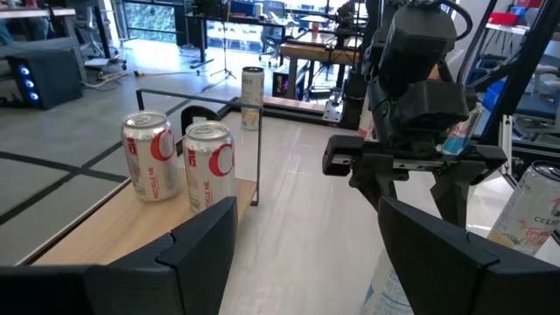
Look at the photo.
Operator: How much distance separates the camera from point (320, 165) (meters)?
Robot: Looks like 0.632 m.
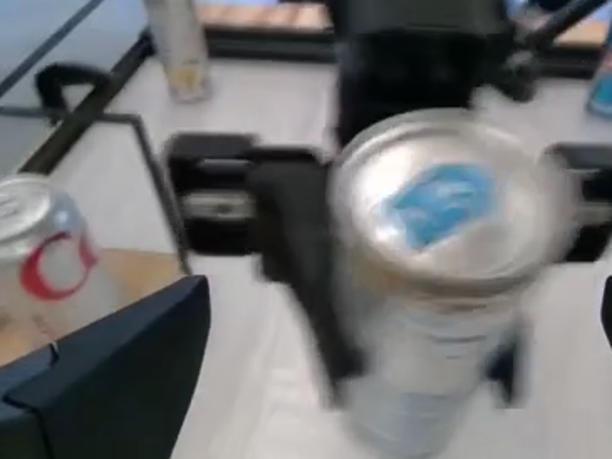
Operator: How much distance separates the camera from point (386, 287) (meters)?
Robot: Looks like 0.131 m.
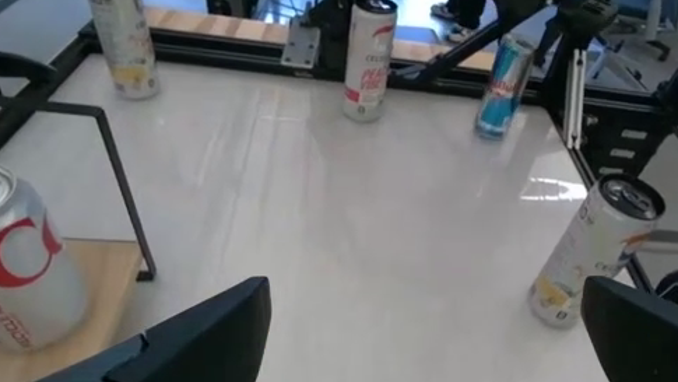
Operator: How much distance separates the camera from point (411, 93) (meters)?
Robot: Looks like 0.738 m.
